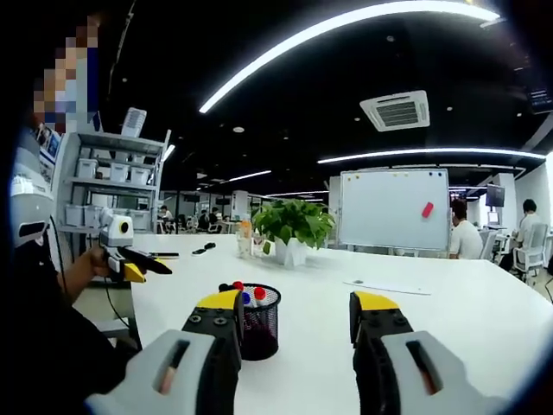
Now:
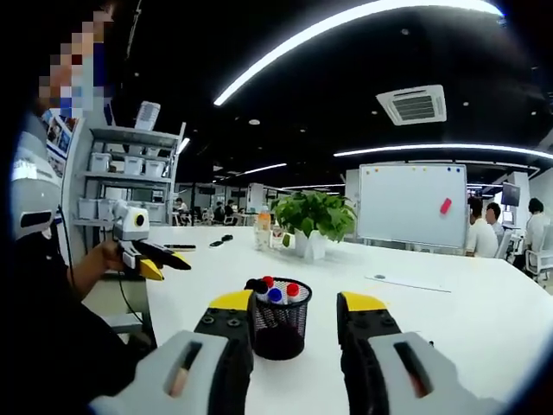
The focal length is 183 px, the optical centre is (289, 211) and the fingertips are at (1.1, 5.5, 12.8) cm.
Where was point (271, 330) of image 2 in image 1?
[247, 332]
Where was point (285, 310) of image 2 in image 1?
[256, 313]
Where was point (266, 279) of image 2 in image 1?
[236, 284]
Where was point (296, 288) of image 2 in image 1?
[263, 292]
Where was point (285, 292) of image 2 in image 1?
[253, 296]
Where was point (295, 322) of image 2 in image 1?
[266, 324]
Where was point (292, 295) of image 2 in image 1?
[259, 298]
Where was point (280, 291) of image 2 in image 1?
[248, 295]
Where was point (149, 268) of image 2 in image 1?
[133, 271]
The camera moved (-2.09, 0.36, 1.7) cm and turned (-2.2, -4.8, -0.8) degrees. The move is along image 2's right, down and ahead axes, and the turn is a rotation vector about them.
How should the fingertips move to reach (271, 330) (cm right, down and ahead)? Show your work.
Match in image 1: (247, 332)
Lens distortion: too large to triangulate
Estimated depth ≈ 18.8 cm
Right of the camera ≈ -2.2 cm
Down from the camera ≈ 14.6 cm
From the fingertips = (right, down, depth) − fingertips = (-2.2, 14.6, 18.8) − (1.1, 5.5, 12.8) = (-3.3, 9.1, 6.0) cm
Is that point where the fingertips would close? no
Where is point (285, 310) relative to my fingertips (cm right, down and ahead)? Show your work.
Match in image 1: (256, 313)
Lens distortion: too large to triangulate
Estimated depth ≈ 18.4 cm
Right of the camera ≈ -0.5 cm
Down from the camera ≈ 11.2 cm
From the fingertips = (right, down, depth) − fingertips = (-0.5, 11.2, 18.4) − (1.1, 5.5, 12.8) = (-1.6, 5.7, 5.6) cm
Is that point where the fingertips would close? no
